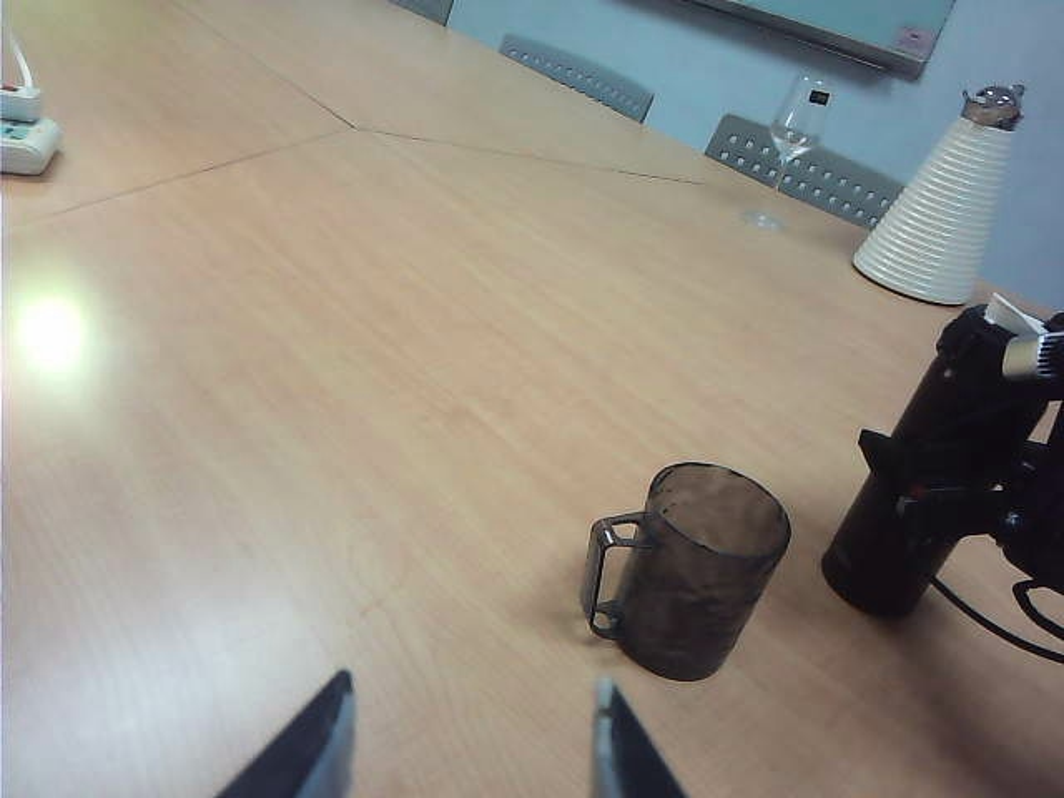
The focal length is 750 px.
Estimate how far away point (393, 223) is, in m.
0.877
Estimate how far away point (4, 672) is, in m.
0.343
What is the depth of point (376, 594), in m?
0.425
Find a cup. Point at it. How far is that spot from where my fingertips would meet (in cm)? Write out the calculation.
Where the fingertips would meet: pixel (478, 695), depth ≈ 21.8 cm
Cup: pixel (715, 586), depth ≈ 37.7 cm
Ahead = object depth − fingertip depth = 37.7 − 21.8 = 15.9 cm
Right of the fingertips ≈ 10.5 cm
Down from the fingertips ≈ 0.7 cm
Total distance = √(ahead² + right² + down²) = √(15.9² + 10.5² + 0.7²) = 19.1 cm
